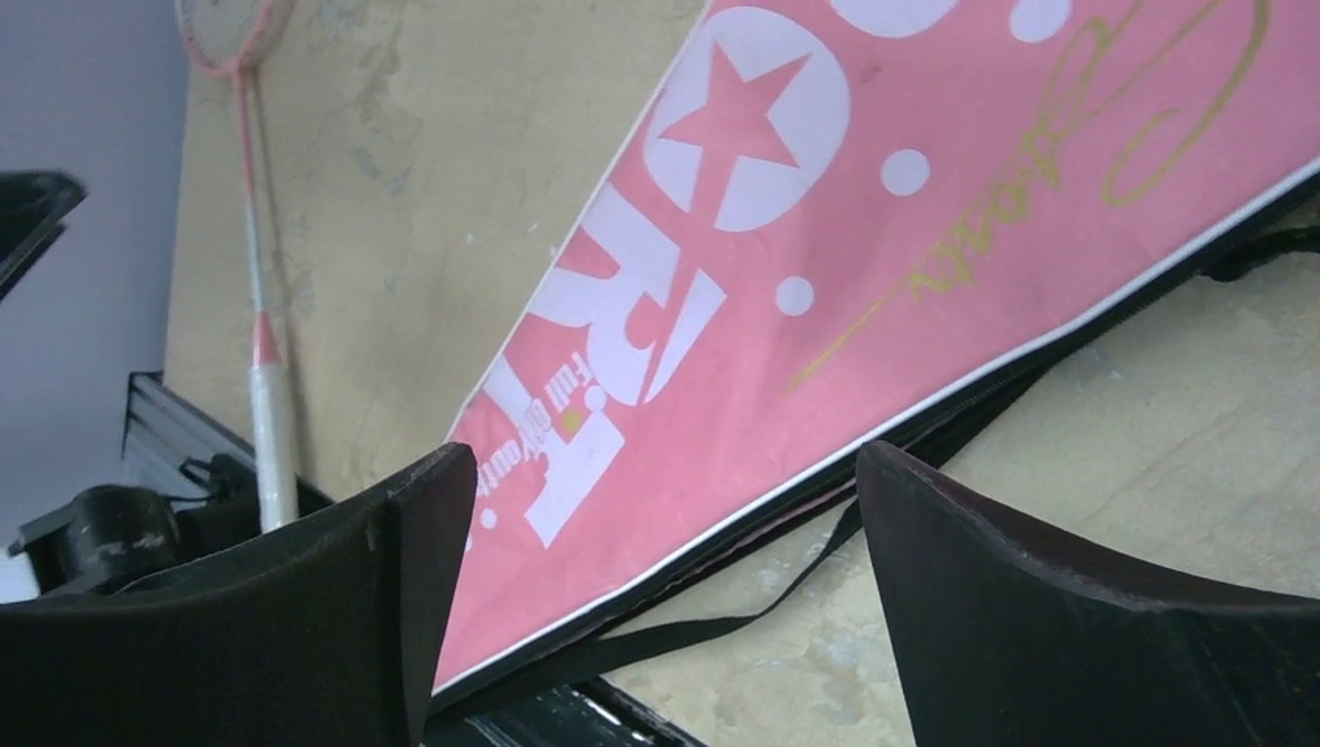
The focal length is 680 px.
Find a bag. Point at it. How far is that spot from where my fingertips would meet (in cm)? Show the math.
Where the fingertips would meet: at (665, 453), depth: about 15.0 cm
Bag: at (923, 179), depth: about 25.3 cm
Forward = object depth - fingertip depth = 25.3 - 15.0 = 10.3 cm
Right of the fingertips: about 9.6 cm
Down from the fingertips: about -9.2 cm
Total distance = sqrt(forward^2 + right^2 + down^2) = sqrt(10.3^2 + 9.6^2 + (-9.2)^2) = 16.8 cm
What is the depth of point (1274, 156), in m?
0.191
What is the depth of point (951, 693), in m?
0.101
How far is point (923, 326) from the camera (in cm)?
24.9
